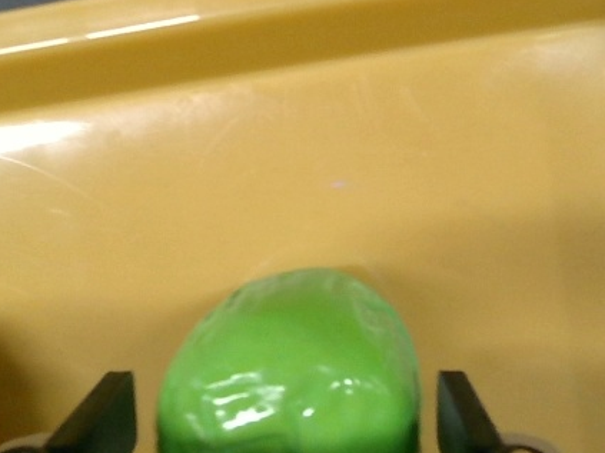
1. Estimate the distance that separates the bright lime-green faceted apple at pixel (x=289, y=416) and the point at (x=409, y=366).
About 34 mm
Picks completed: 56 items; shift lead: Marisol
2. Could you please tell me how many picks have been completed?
56 items have been picked so far.
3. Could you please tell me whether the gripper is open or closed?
It is open
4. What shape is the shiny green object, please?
Rounded, like a dome
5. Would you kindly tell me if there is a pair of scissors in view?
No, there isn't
